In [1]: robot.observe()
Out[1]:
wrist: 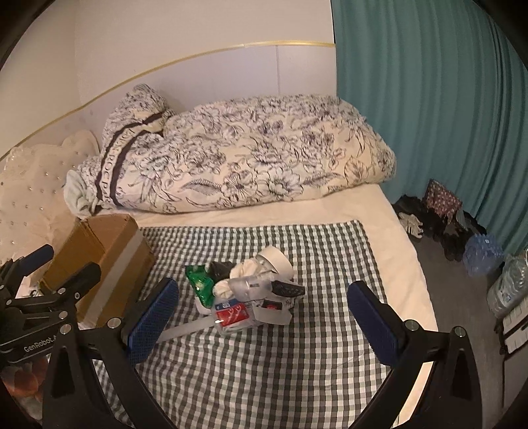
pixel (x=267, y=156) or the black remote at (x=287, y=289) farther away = Pixel (x=267, y=156)
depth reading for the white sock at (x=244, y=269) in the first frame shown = 0.349 m
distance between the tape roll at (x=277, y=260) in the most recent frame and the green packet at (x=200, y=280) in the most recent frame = 0.143 m
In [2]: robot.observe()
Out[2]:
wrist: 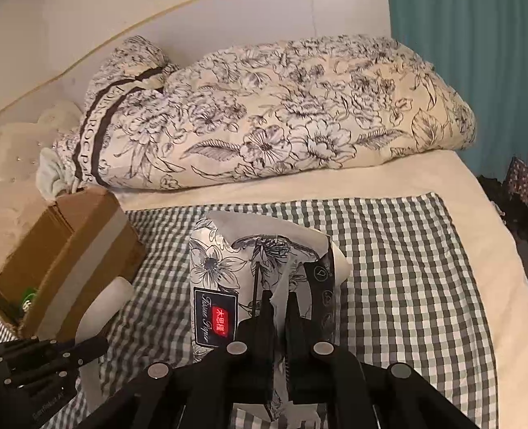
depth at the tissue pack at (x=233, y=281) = 0.128 m
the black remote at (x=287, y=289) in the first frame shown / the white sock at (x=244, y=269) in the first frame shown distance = 0.087 m
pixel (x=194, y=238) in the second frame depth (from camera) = 0.131 m
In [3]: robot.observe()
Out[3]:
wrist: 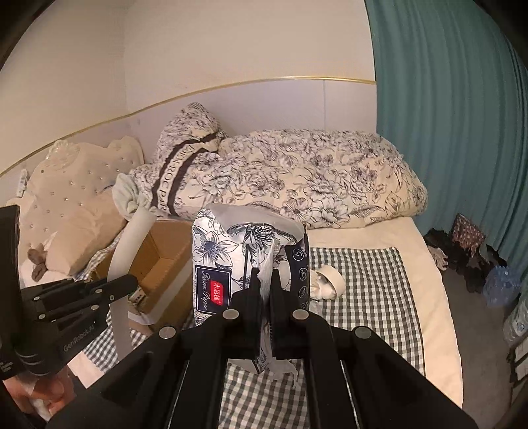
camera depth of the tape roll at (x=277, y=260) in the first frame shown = 0.359 m
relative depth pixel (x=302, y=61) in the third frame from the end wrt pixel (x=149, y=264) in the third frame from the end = 0.403 m
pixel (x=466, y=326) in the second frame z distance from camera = 0.202 m
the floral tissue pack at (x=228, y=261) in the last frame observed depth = 0.127 m
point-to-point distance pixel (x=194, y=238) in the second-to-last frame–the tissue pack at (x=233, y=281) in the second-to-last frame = 0.031 m
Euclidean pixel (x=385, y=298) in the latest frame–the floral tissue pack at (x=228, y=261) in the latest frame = 0.434 m
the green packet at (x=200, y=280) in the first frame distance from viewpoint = 0.336 m
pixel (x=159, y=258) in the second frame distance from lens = 0.421 m
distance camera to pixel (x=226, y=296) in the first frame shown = 0.343 m
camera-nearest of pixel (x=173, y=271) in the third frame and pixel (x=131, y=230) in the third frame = Pixel (x=131, y=230) in the third frame
